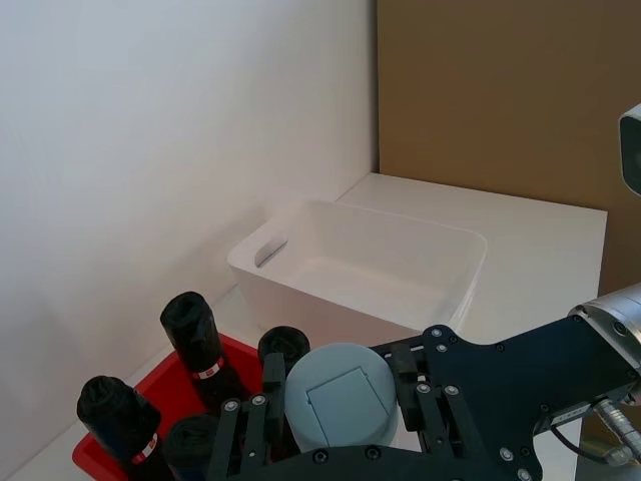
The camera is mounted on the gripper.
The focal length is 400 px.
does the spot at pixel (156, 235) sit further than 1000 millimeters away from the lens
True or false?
false
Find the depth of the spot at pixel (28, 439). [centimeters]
~41.8 centimeters
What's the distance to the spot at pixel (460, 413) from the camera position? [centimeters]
~14.7 centimeters
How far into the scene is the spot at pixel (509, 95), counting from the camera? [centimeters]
~73.9 centimeters
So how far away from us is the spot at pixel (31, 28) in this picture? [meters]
~0.345 meters
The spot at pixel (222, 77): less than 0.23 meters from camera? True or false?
false
